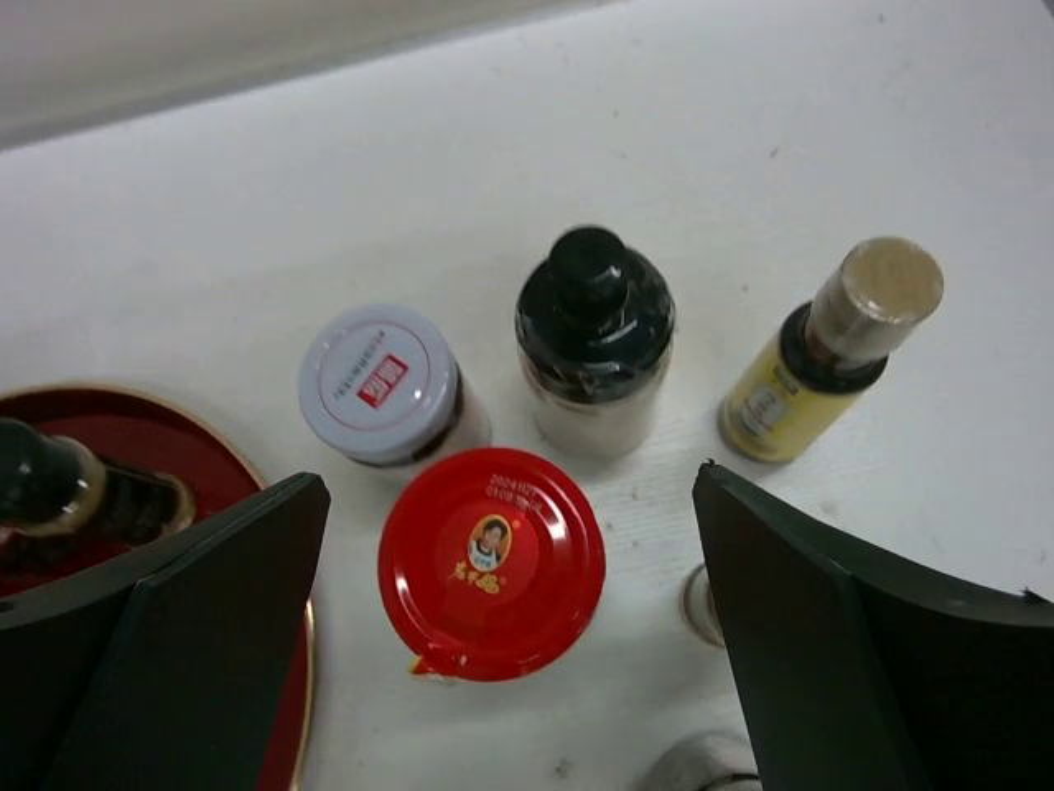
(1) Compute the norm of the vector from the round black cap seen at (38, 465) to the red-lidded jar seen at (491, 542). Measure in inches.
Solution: 7.2
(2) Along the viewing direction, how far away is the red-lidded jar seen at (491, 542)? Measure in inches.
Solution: 7.3
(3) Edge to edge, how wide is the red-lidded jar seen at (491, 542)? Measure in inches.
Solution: 2.5
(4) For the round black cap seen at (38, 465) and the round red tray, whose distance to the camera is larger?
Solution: round red tray
